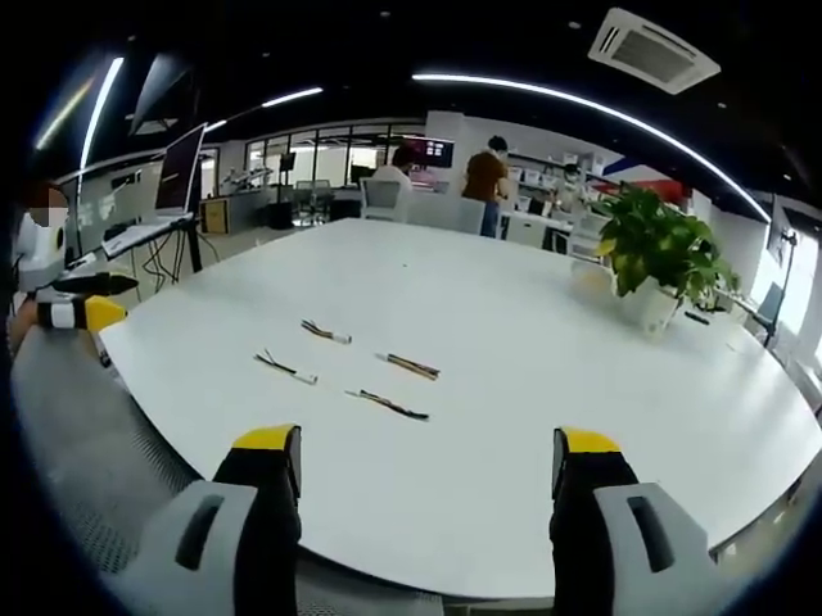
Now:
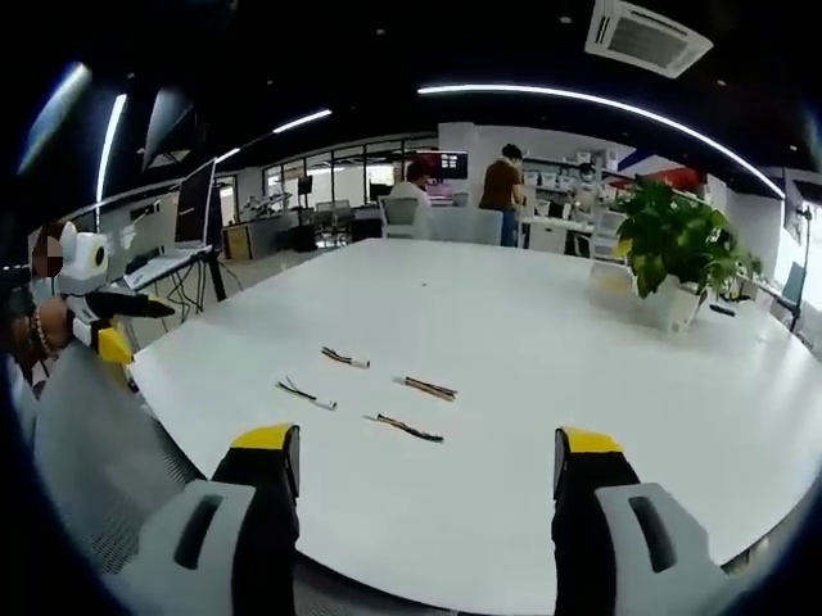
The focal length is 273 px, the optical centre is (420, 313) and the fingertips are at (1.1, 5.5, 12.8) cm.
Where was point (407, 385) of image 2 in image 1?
[390, 362]
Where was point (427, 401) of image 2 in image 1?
[410, 378]
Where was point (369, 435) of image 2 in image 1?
[352, 411]
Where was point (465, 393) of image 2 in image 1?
[448, 373]
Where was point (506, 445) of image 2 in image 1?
[491, 427]
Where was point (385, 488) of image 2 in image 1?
[371, 466]
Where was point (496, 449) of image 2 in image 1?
[481, 430]
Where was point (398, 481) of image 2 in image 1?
[384, 460]
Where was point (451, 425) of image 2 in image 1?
[435, 404]
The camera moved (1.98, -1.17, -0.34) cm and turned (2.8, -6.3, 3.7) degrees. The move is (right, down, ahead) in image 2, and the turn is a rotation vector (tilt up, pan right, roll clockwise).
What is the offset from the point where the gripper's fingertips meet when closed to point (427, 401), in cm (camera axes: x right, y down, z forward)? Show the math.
Same point in image 1: (410, 378)
Lens distortion: small
With the camera's turn undone = (410, 378) rotated by (-2.8, 6.3, -3.7) degrees = (445, 392)
Disparity in x = 445 − 427 = 18 px
Pixels from centre = 445 − 420 = 25 px
Depth = (focal length × move right − pixels from centre × move ahead) ÷ disparity = (273 × 1.98 − 25 × (-0.34)) ÷ 18 = (540.54 − (-8.5)) ÷ 18 = 549.04 ÷ 18 = 30.5 cm
Right of the camera ≈ 0.8 cm
Down from the camera ≈ 10.1 cm
From the fingertips = (right, down, depth) − fingertips = (0.8, 10.1, 30.5) − (1.1, 5.5, 12.8) = (-0.3, 4.6, 17.7) cm
If I closed now, would that point be between the fingertips? no
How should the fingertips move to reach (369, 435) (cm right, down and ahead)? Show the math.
Same point in image 1: (352, 411)
Lens distortion: small
With the camera's turn undone = (352, 411) rotated by (-2.8, 6.3, -3.7) degrees = (389, 427)
Disparity in x = 389 − 369 = 20 px
Pixels from centre = 389 − 420 = -31 px
Depth = (focal length × move right − pixels from centre × move ahead) ÷ disparity = (273 × 1.98 − (-31) × (-0.34)) ÷ 20 = (540.54 − 10.54) ÷ 20 = 530 ÷ 20 = 26.5 cm
Right of the camera ≈ -5.4 cm
Down from the camera ≈ 12.9 cm
From the fingertips = (right, down, depth) − fingertips = (-5.4, 12.9, 26.5) − (1.1, 5.5, 12.8) = (-6.5, 7.4, 13.7) cm
If I closed now, would that point be between the fingertips? no
